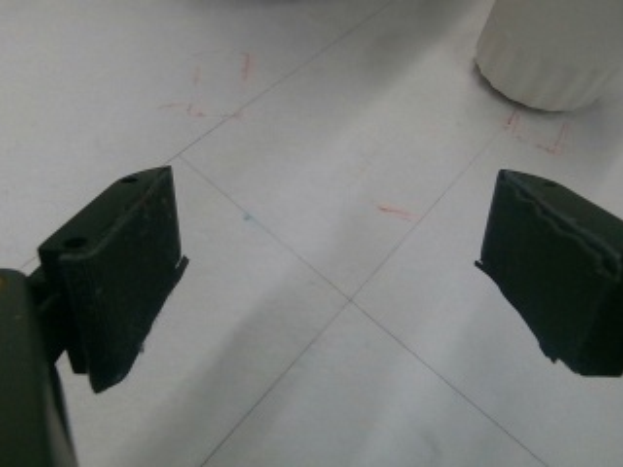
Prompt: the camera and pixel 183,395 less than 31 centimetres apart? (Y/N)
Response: Y

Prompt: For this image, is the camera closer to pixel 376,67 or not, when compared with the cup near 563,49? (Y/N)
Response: N

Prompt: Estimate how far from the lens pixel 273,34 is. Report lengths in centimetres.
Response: Approximately 21.5 centimetres.

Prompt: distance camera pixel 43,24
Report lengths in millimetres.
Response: That's 209 millimetres.

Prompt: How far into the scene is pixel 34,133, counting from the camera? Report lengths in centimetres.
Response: Maybe 17.5 centimetres.

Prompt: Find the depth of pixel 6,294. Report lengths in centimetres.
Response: 6.6 centimetres or so.

